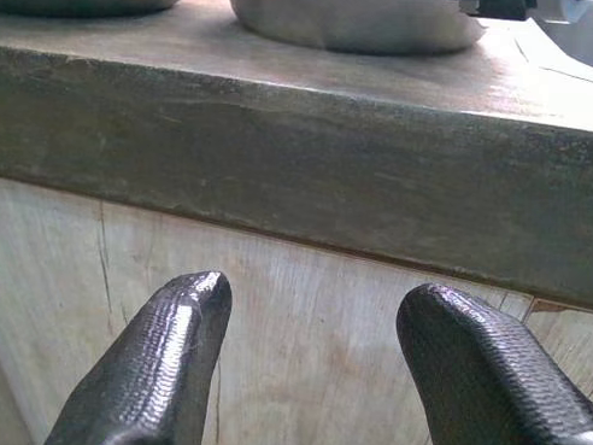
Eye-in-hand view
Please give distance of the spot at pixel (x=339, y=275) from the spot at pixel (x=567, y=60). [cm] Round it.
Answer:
19
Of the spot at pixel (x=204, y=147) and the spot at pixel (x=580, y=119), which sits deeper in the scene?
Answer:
spot at pixel (x=204, y=147)
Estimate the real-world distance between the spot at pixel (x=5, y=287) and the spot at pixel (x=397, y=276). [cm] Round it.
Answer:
32
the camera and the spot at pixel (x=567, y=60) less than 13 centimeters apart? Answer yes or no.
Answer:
No.
